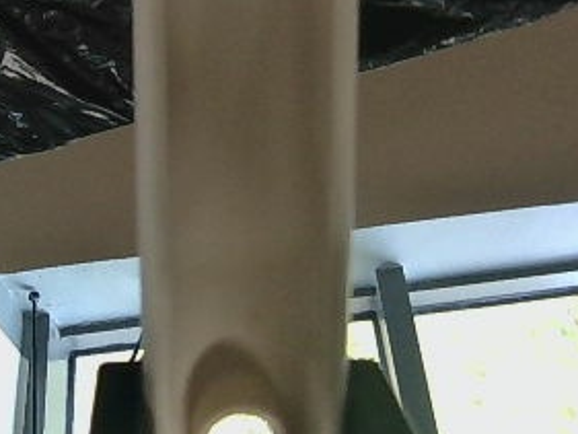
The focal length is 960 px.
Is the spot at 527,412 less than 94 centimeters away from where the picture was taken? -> No.
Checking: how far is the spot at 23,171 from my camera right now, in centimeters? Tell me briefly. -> In camera coordinates, the spot at 23,171 has a depth of 62.9 centimeters.
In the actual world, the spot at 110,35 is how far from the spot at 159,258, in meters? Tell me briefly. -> Between the spot at 110,35 and the spot at 159,258, the distance is 0.317 meters.
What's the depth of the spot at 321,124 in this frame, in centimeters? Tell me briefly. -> From where the picture was taken, the spot at 321,124 is about 14.3 centimeters away.
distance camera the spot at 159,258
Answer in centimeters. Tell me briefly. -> From the lens, the spot at 159,258 is about 14.4 centimeters away.
